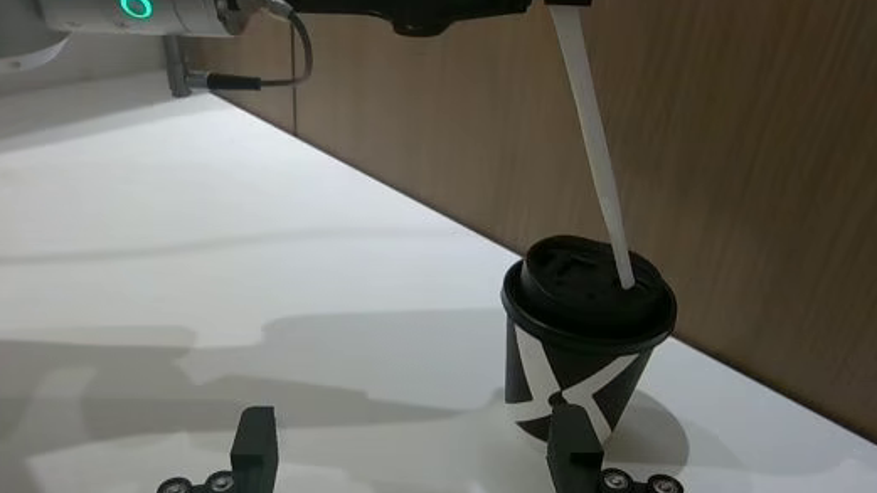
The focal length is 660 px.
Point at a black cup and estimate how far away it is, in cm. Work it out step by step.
Location: (583, 335)
Endpoints: (507, 336), (662, 341)
Size in pixels = √((662 − 507)² + (341 − 336)²) = 155 px
True size ≈ 7.7 cm
Distance = focal length × true size ÷ size in pixels = 660 × 7.7 ÷ 155 = 32.8 cm
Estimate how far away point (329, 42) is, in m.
0.70
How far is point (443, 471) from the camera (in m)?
0.37
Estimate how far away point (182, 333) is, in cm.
47.6
